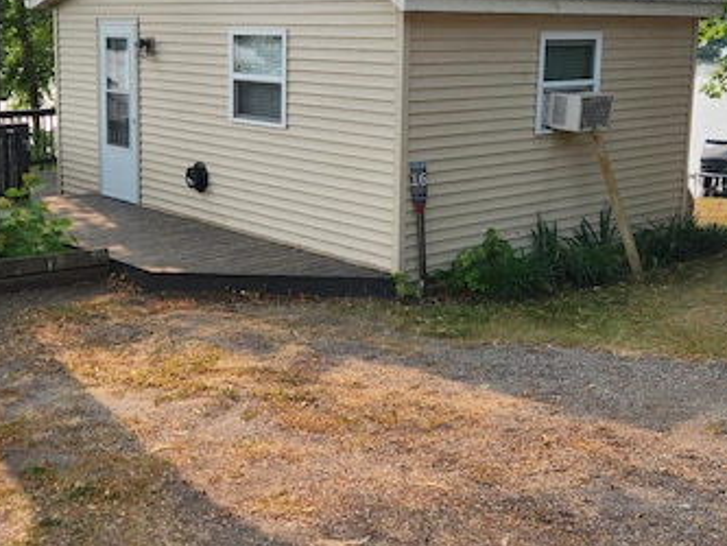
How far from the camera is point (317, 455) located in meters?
4.69

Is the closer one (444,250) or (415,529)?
(415,529)

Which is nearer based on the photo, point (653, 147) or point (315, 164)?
point (315, 164)

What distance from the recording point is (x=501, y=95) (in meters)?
9.04

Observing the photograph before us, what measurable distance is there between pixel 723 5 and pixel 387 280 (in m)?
5.28

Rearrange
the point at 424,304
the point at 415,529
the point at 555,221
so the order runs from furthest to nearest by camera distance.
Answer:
the point at 555,221
the point at 424,304
the point at 415,529

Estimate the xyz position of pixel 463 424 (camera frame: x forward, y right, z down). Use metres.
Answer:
(5.16, 0.52, 0.77)

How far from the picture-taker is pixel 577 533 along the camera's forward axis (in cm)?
385

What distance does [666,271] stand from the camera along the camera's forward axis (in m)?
10.2

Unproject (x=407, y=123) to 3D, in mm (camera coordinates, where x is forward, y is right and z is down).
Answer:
(8248, 371, -1277)

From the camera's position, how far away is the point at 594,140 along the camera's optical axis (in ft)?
32.2

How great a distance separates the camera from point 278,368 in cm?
621

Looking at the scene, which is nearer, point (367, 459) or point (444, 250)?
point (367, 459)

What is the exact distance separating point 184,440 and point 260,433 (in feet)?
1.24

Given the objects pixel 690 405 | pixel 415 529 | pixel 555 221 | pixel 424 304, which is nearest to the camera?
pixel 415 529

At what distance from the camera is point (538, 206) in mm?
9732

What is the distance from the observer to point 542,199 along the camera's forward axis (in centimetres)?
977

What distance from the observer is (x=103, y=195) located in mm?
11993

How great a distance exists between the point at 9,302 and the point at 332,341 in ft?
9.60

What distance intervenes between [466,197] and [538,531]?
17.7ft

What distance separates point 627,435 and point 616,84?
608 centimetres

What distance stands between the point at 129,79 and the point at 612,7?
5476mm

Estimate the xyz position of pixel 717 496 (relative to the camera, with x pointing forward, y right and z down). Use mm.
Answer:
(4227, 1474, 924)
